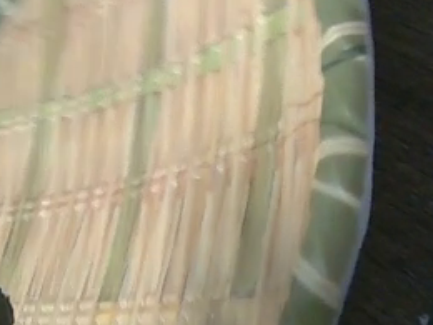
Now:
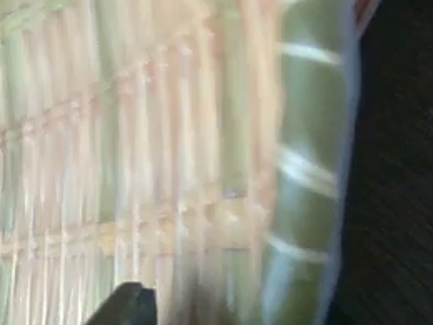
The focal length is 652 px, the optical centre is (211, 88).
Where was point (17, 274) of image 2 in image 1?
out of view
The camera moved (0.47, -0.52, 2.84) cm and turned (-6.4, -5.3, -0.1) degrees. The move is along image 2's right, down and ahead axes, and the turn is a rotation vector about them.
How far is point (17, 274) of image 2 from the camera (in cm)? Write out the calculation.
In image 1: out of view, so can't triangulate
Estimated depth ≈ 14.8 cm
